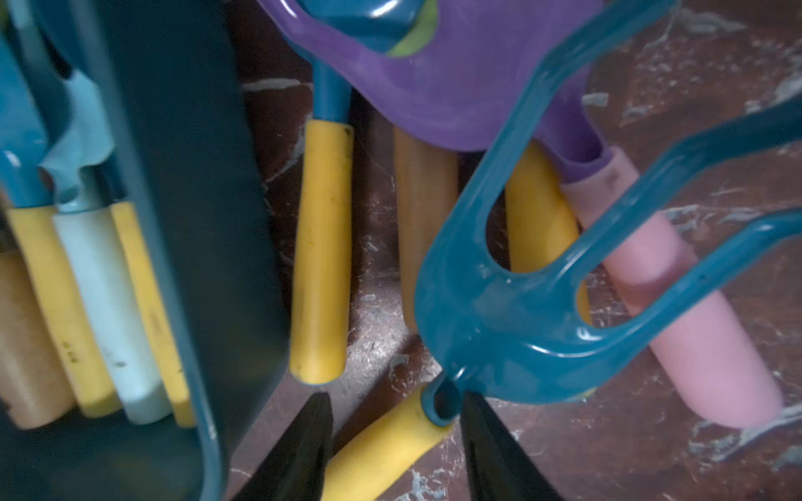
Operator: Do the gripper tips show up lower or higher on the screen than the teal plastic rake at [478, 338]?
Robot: lower
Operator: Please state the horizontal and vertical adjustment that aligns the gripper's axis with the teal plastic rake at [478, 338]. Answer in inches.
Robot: right by 1.0 / up by 0.9
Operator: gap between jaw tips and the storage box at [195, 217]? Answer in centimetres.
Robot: 8.4
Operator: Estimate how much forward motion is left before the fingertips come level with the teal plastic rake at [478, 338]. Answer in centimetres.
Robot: 0.6
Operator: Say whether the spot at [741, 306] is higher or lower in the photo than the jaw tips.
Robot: higher
